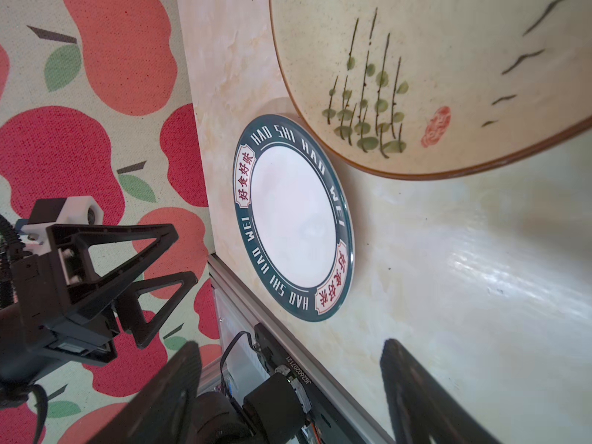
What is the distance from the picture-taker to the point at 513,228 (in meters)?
0.11

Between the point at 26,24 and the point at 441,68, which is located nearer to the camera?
the point at 441,68

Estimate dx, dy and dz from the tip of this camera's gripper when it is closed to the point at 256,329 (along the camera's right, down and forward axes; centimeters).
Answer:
(-5.6, 10.5, 28.6)

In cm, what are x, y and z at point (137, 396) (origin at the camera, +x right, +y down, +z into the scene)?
(-4.2, 4.3, 6.7)

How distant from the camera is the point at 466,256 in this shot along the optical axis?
132mm

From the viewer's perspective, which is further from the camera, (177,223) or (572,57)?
(177,223)

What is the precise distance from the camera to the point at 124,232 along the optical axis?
0.623 ft

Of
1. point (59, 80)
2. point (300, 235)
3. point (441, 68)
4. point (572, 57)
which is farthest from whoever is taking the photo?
point (59, 80)

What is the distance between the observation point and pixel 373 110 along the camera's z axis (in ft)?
0.45

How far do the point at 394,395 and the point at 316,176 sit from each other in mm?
140

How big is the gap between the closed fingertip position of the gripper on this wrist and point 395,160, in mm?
92

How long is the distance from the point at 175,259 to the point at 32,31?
0.37 metres

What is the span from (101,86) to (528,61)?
1.564 feet

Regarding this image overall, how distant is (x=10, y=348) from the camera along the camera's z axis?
0.16 meters

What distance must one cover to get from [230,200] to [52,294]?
22.6cm

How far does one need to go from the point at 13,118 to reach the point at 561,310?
0.54 m

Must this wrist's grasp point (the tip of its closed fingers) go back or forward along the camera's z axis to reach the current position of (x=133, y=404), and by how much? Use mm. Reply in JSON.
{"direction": "back", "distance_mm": 32}

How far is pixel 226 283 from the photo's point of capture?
19.13 inches

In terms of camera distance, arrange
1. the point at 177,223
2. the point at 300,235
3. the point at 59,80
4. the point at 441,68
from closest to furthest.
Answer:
the point at 441,68
the point at 300,235
the point at 59,80
the point at 177,223

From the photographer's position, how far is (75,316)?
0.15m

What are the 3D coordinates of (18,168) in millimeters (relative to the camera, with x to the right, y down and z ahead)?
(-377, -68, 325)

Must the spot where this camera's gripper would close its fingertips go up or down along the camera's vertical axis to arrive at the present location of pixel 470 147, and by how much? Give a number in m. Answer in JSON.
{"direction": "up", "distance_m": 0.074}

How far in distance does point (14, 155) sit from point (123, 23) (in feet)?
0.75

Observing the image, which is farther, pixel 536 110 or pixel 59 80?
pixel 59 80

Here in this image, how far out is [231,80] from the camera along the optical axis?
10.70 inches

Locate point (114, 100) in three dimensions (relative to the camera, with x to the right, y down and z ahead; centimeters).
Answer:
(-27.9, -17.7, 36.9)

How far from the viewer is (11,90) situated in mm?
302
